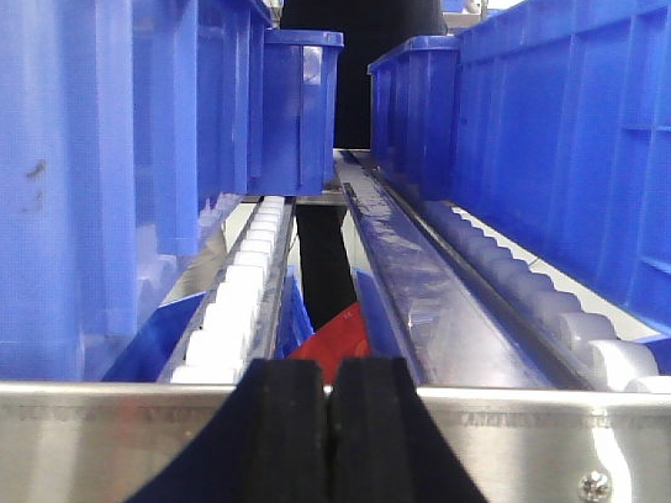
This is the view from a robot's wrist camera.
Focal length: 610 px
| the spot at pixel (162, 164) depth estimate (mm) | 304 |
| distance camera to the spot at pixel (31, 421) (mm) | 188 |
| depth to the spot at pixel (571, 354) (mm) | 299 |
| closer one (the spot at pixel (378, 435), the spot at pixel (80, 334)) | spot at pixel (378, 435) |
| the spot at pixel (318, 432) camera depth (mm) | 86 |
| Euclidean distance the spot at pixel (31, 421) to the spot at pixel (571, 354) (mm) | 234 |
